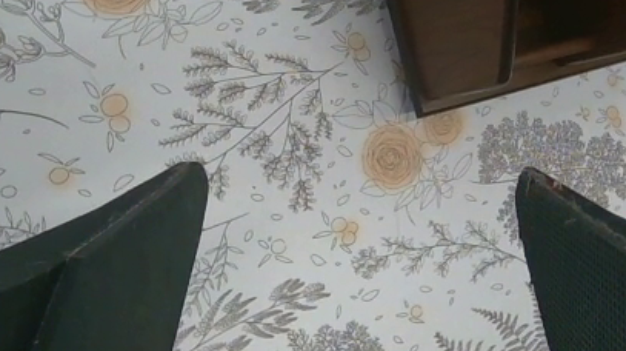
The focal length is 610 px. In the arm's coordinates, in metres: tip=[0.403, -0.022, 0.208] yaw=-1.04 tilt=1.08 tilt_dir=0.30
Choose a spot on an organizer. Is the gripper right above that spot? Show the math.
Organizer: pixel (488, 22)
Spot straight below the gripper: (217, 188)
Error right in the picture ≈ 0.105 m
Error up in the picture ≈ 0.078 m
Picture right, in the arm's axes = (cos(yaw), sin(yaw)) = (cos(-1.04), sin(-1.04)) = (0.506, -0.862)
Picture up, in the arm's axes = (-sin(yaw), cos(yaw)) = (0.862, 0.506)
Move = error right * picture right + error up * picture up = 0.105 * (0.506, -0.862) + 0.078 * (0.862, 0.506) = (0.120, -0.051) m
New position = tip + move = (0.403, -0.022) + (0.120, -0.051) = (0.523, -0.073) m
Length of the move = sqrt(0.120^2 + (-0.051)^2) = 0.130 m
Lined up (within 0.02 m)? 0.130 >= 0.02, so no
